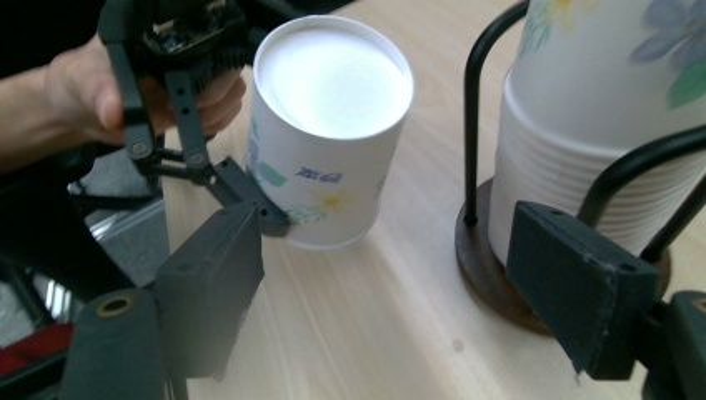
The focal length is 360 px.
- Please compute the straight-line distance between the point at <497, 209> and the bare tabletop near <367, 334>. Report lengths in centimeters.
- 10.0 cm
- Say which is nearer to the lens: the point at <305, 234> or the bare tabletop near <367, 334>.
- the point at <305, 234>
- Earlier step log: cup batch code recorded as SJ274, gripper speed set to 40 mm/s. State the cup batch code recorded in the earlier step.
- The recorded cup batch code was SJ274.
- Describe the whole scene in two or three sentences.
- A white paper cup with a floral print sits upside down on a light wooden table, with a black gripper beside it and a person's hand behind that gripper. On the right, a stack of similar cups stands in a holder with a dark round base and black rods. The dark jaws of the camera's own gripper show along the bottom of the view.
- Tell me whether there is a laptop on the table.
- No, there isn't one.
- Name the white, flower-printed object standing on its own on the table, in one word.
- Cup
